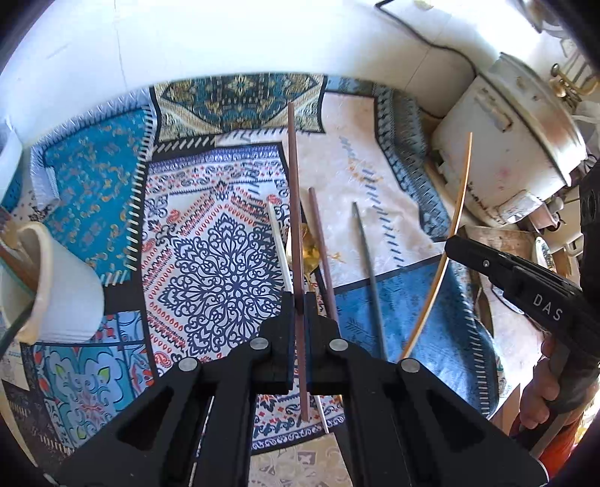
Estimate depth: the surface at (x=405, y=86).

11.8 inches.

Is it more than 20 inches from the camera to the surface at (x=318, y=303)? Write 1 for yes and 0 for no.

0

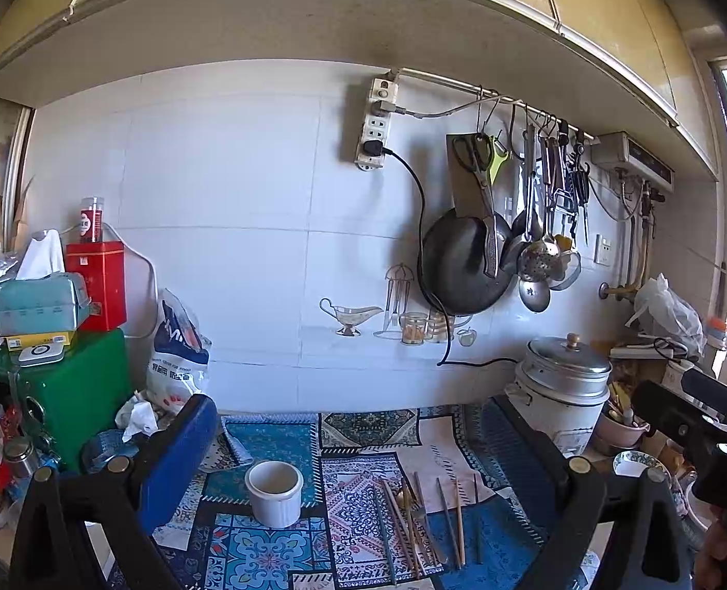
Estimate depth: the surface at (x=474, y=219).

22.7 inches.

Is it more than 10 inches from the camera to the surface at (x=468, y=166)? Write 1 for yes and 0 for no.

1

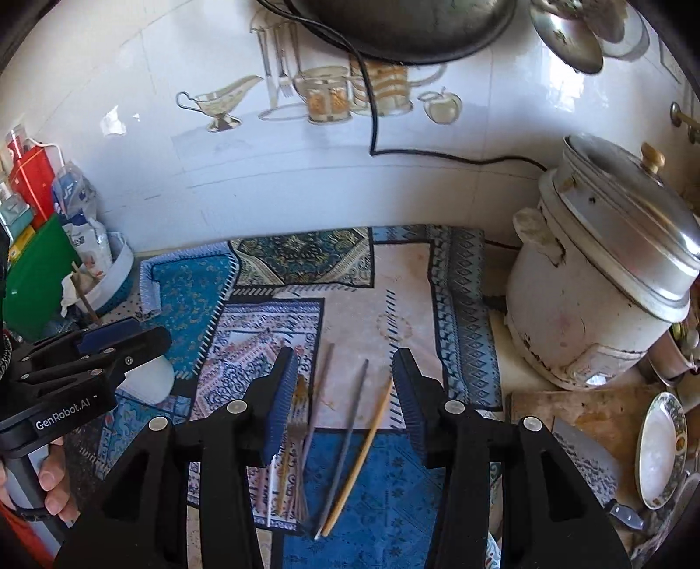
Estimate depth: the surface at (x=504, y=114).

9.4 inches.

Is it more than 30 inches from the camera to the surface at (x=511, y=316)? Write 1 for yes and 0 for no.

0

